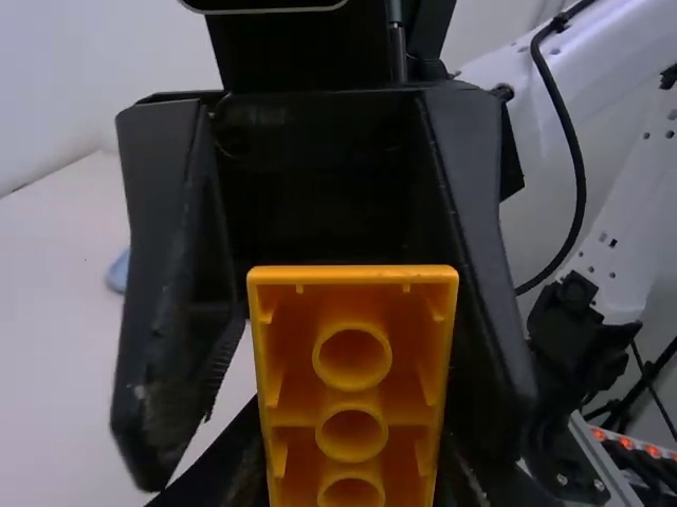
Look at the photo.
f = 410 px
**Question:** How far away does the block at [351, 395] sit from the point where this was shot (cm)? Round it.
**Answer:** approx. 7 centimeters

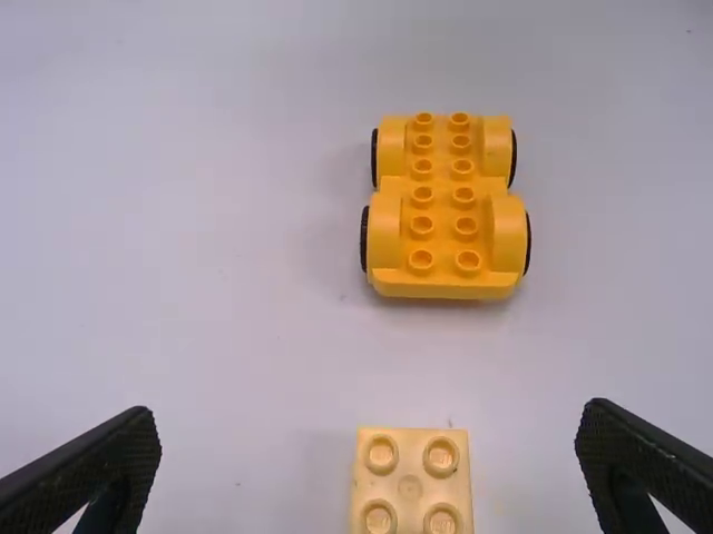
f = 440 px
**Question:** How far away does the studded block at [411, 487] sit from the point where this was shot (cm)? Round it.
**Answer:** approx. 11 centimeters

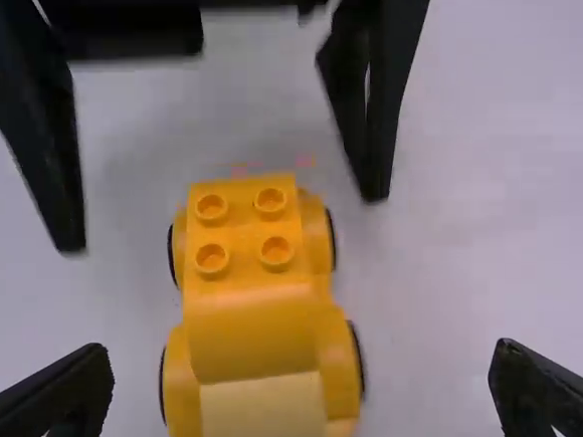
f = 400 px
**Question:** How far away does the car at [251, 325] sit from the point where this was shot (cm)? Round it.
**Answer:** approx. 10 centimeters

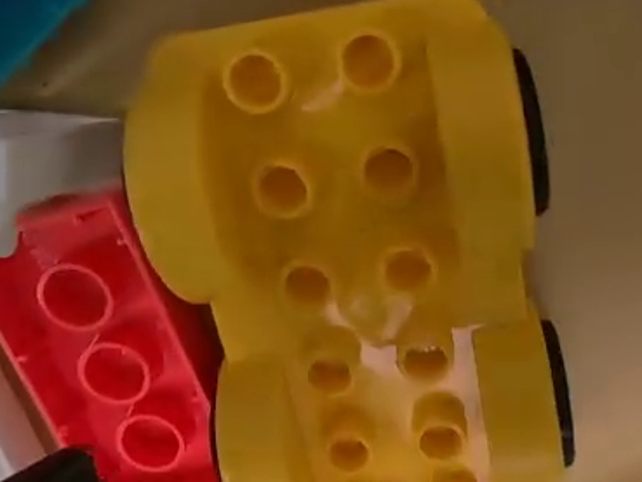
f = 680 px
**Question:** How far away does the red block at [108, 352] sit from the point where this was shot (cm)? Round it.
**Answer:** approx. 13 centimeters

